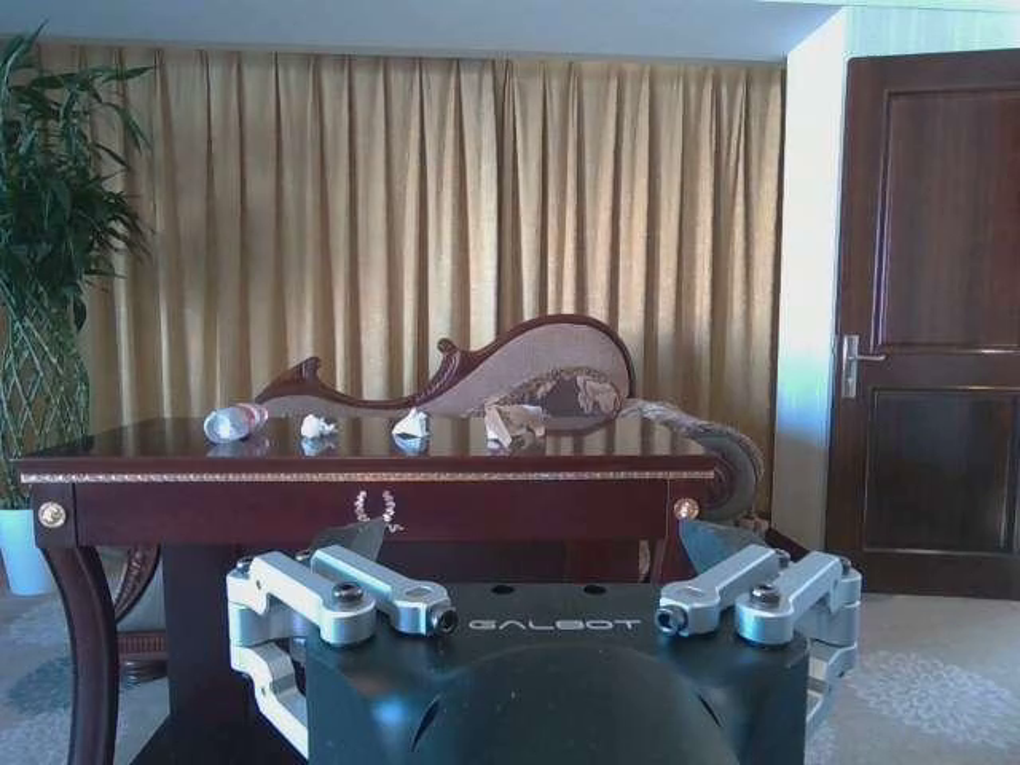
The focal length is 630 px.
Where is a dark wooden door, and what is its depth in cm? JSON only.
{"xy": [933, 319], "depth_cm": 231.0}
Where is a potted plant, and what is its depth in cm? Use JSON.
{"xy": [48, 257], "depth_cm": 233.5}
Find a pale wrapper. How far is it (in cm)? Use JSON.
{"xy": [510, 424], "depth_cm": 122.6}
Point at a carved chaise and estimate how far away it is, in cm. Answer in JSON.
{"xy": [526, 372], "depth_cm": 260.3}
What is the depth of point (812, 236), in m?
2.588
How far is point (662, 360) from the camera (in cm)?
330.9
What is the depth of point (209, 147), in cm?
303.8
